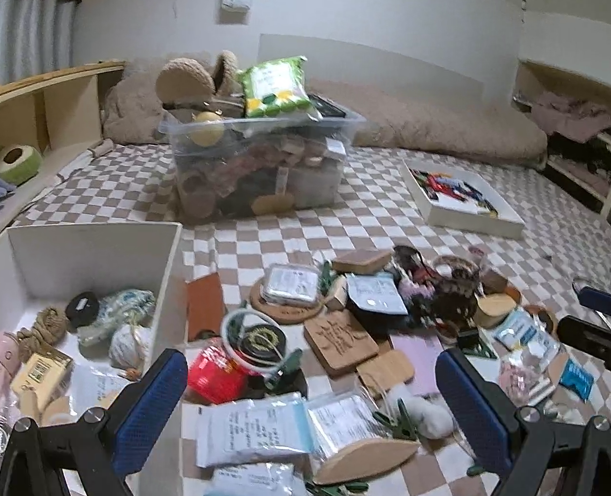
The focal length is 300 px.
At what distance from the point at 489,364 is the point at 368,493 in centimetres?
20.1

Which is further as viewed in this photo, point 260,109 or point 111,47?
point 111,47

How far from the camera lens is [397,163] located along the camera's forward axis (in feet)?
2.986

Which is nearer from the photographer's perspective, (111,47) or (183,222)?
(183,222)

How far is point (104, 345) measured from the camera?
0.883 ft

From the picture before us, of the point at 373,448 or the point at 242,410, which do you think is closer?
the point at 373,448

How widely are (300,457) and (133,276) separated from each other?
0.270 metres

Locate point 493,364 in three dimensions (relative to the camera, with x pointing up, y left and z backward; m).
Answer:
(-0.134, -0.221, -0.280)

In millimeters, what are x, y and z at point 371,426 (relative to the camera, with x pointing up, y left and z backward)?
(-169, -62, -241)

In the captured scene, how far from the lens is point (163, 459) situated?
14.5 cm

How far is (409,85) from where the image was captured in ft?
3.983

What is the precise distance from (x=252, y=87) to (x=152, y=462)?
1.760 feet

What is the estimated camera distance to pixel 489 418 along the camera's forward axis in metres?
0.062

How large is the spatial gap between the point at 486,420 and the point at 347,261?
35.7 centimetres

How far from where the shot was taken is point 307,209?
2.020 feet

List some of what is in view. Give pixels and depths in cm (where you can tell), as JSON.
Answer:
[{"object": "wooden shelf headboard", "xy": [21, 99]}, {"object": "red pouch", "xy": [215, 373], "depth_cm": 25.9}, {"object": "white open box", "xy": [169, 244]}, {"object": "full clear plastic bin", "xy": [259, 162]}]

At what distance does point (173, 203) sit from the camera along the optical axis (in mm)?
566

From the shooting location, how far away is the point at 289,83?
1.502 ft
